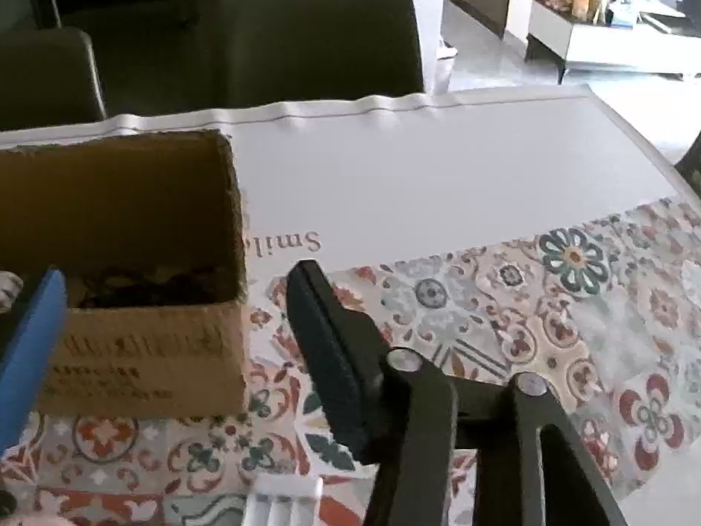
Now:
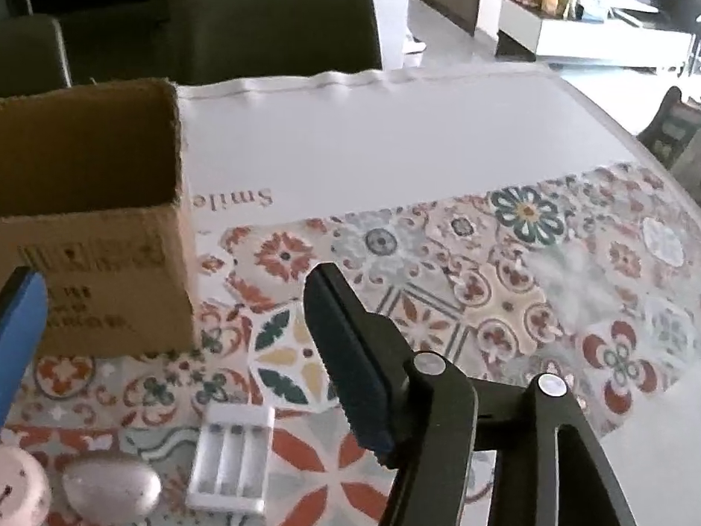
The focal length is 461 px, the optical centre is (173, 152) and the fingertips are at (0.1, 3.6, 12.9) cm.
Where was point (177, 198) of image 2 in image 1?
[242, 292]
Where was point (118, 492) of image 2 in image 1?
out of view
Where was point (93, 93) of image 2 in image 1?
[137, 143]
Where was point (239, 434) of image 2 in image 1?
[286, 504]
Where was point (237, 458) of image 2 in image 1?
out of view
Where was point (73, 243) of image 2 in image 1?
[124, 335]
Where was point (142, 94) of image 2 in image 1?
[192, 146]
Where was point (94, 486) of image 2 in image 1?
out of view
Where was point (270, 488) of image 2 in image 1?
out of view
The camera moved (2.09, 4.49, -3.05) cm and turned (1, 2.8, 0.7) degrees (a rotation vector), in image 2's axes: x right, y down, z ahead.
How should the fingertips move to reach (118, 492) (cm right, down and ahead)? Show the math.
Match in image 1: out of view, so can't triangulate
Estimated depth ≈ 21.0 cm
Right of the camera ≈ -3.1 cm
Down from the camera ≈ 19.5 cm
From the fingertips = (right, down, depth) - fingertips = (-3.1, 19.5, 21.0) - (0.1, 3.6, 12.9) = (-3.2, 15.9, 8.1) cm
Between the fingers? no
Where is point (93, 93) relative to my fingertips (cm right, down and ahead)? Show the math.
Match in image 1: (137, 143)
Lens distortion: small
Without the rotation = (137, 143) rotated by (-1, -2.8, -0.7) degrees = (114, 152)
Shift in y = 152 - 93 = 59 px
Pixels from centre = 152 - 152 = 0 px
Depth = (focal length · move down - pixels from centre · move ahead) / shift = (461 · 4.49 - 0 · (-3.05)) / 59 = (2069.89 - 0) / 59 = 2069.89 / 59 = 35.1 cm
Right of the camera ≈ -6.2 cm
Down from the camera ≈ -4.6 cm
From the fingertips = (right, down, depth) - fingertips = (-6.2, -4.6, 35.1) - (0.1, 3.6, 12.9) = (-6.3, -8.2, 22.2) cm
Between the fingers? no
